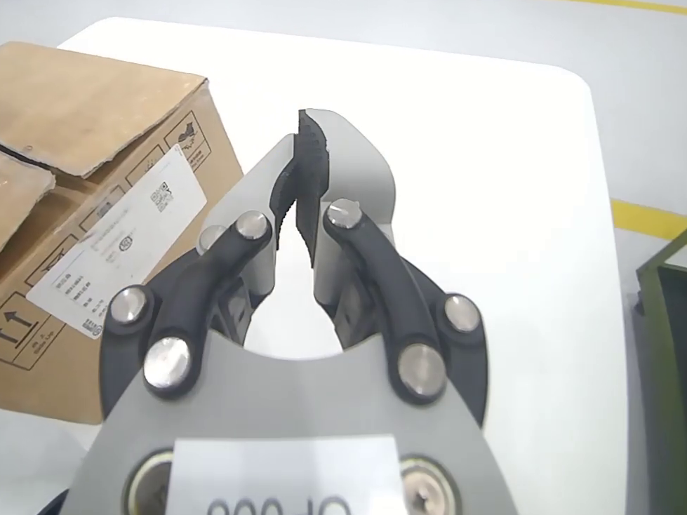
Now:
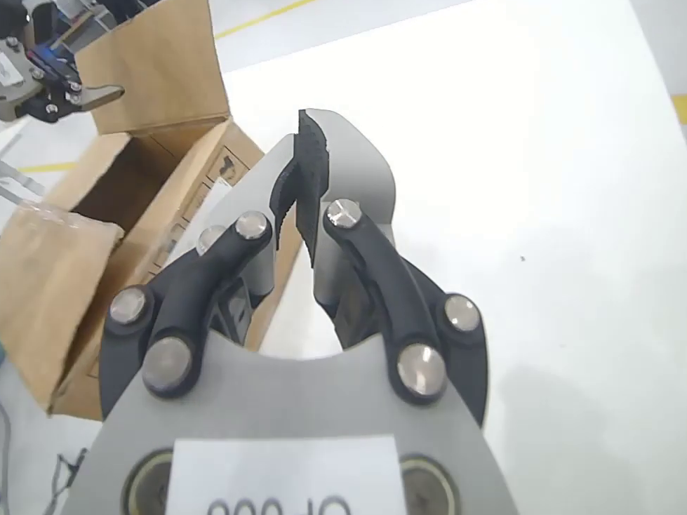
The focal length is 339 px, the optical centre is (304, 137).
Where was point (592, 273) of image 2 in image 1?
[516, 345]
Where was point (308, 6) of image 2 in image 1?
out of view
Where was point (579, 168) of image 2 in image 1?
[522, 245]
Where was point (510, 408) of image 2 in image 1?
hidden
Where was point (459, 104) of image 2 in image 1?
[428, 148]
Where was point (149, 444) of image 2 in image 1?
on the gripper
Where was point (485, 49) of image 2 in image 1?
[461, 104]
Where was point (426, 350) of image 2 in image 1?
on the gripper
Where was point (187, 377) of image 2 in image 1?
on the gripper
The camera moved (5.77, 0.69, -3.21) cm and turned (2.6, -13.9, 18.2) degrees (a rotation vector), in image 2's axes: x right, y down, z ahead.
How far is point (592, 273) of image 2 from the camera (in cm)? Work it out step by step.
Same point in image 1: (516, 345)
Lens distortion: too large to triangulate
Depth ≈ 22.1 cm
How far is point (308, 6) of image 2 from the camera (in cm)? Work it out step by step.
Same point in image 1: out of view, so can't triangulate
Depth ≈ 245.2 cm
